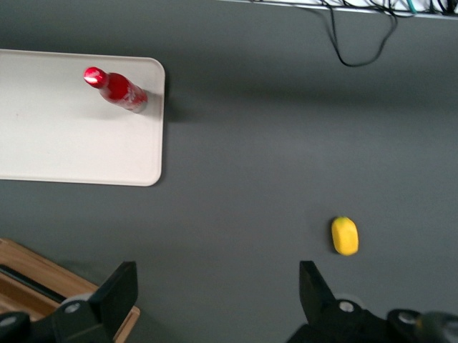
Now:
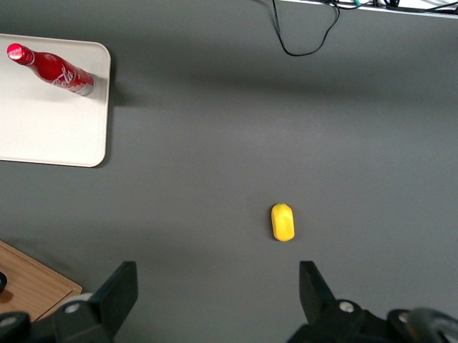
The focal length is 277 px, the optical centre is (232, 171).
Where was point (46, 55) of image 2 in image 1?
[115, 76]
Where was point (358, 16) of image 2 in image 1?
[415, 23]
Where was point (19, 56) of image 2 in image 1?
[96, 80]
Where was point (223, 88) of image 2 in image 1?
[280, 101]
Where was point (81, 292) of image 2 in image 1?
[138, 314]
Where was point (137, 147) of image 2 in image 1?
[193, 164]
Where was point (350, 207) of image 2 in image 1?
[409, 218]
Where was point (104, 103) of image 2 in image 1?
[159, 120]
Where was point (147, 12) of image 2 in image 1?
[201, 25]
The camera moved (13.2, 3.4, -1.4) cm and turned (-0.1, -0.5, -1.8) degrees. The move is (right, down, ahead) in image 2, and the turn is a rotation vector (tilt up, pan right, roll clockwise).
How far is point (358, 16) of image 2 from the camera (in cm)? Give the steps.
Same point in image 1: (415, 23)
Lens distortion: small
With the camera's turn undone = (415, 23) rotated by (0.1, 0.5, 1.8) degrees = (423, 27)
Parallax in x = 423 - 358 = 65 px
Pixels from centre = 423 - 232 = 191 px
Depth = (focal length * move right - pixels from centre * move ahead) / parallax = (277 * 13.2 - 191 * (-1.4)) / 65 = (3656.4 - (-267.4)) / 65 = 3923.8 / 65 = 60.4 cm
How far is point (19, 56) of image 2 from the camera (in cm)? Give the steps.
Same point in image 1: (96, 80)
Lens distortion: small
With the camera's turn undone = (96, 80) rotated by (0.1, 0.5, 1.8) degrees = (102, 76)
Parallax in x = 102 - 19 = 83 px
Pixels from centre = 102 - 232 = -130 px
Depth = (focal length * move right - pixels from centre * move ahead) / parallax = (277 * 13.2 - (-130) * (-1.4)) / 83 = (3656.4 - 182) / 83 = 3474.4 / 83 = 41.9 cm
